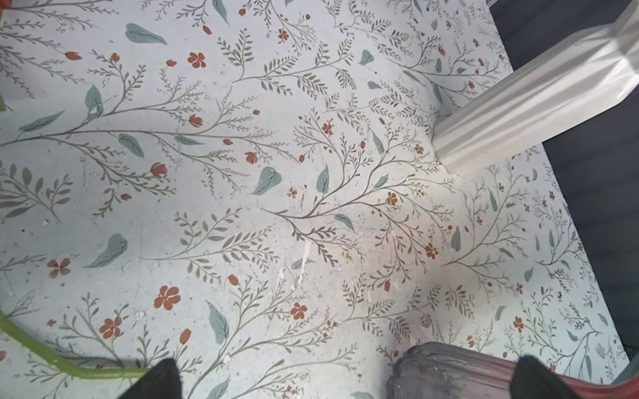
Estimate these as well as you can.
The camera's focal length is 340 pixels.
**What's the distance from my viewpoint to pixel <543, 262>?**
19.4in

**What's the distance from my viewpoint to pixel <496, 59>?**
24.0in

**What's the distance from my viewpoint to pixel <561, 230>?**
21.5in

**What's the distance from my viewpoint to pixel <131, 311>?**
9.8in

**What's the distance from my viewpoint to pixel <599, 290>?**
21.6in

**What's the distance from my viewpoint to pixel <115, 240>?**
10.0in

